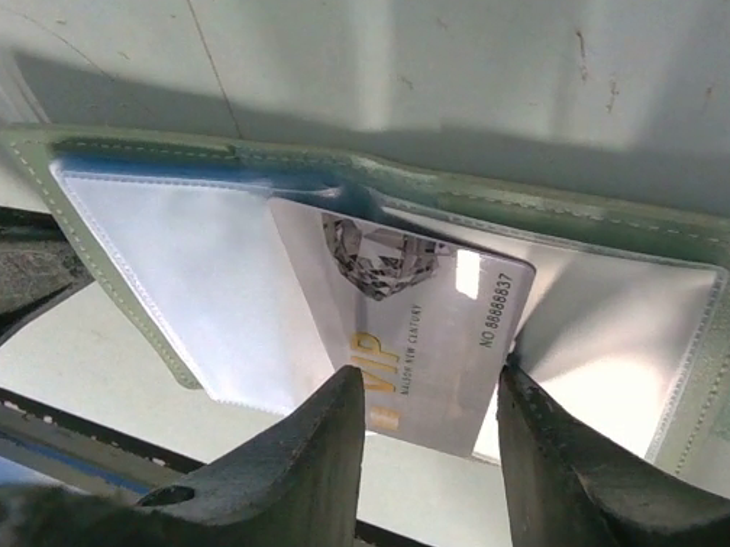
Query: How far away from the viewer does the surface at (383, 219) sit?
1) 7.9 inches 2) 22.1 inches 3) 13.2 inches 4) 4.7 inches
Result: 4
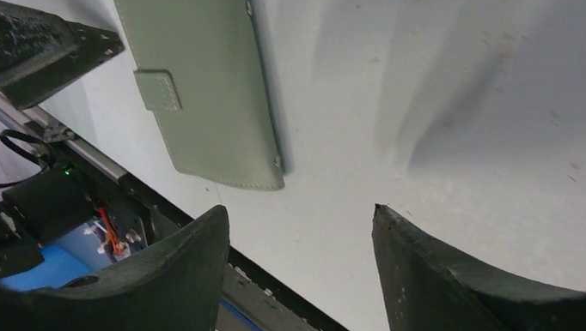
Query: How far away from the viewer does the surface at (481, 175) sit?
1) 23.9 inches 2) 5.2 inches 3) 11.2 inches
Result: 2
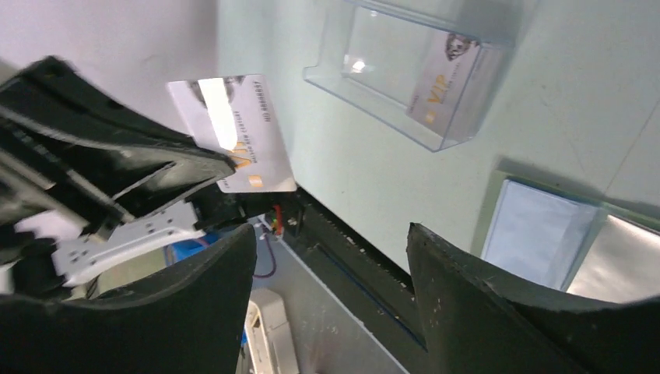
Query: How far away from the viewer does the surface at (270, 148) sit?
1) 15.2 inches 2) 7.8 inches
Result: 2
